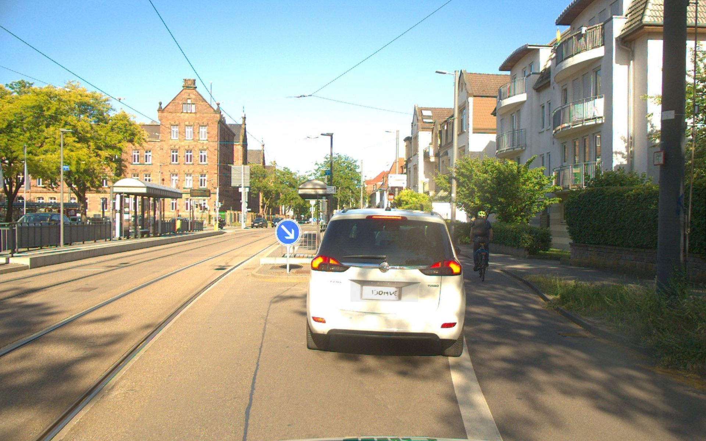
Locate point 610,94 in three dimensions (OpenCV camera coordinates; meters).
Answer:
(10.71, -4.96, 25.25)

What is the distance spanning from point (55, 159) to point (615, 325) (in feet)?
165

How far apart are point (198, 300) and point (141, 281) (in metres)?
3.72

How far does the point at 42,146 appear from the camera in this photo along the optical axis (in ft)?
192

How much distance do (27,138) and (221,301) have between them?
49.7 meters

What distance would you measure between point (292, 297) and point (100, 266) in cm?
1005

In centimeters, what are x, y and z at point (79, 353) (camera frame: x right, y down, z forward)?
(-314, 147, 668)

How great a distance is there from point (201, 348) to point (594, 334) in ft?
17.9

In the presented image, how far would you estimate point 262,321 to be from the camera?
8.84 meters

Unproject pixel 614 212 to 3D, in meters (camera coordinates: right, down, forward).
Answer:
(7.01, -0.13, 16.26)

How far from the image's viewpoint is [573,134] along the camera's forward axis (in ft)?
95.0

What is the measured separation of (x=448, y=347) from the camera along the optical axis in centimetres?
666

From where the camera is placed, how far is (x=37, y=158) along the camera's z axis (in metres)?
51.6

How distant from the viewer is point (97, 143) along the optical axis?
180 ft

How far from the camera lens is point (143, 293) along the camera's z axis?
39.0 feet

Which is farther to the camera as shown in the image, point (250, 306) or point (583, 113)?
point (583, 113)

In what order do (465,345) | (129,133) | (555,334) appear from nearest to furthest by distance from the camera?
(465,345) < (555,334) < (129,133)

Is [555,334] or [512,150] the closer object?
[555,334]

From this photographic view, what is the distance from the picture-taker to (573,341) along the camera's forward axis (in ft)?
25.9

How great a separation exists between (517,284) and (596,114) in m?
14.1

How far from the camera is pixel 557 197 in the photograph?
91.7 feet

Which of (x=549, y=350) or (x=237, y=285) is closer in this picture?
(x=549, y=350)

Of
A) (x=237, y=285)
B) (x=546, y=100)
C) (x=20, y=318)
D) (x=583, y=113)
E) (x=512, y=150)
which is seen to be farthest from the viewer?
(x=512, y=150)
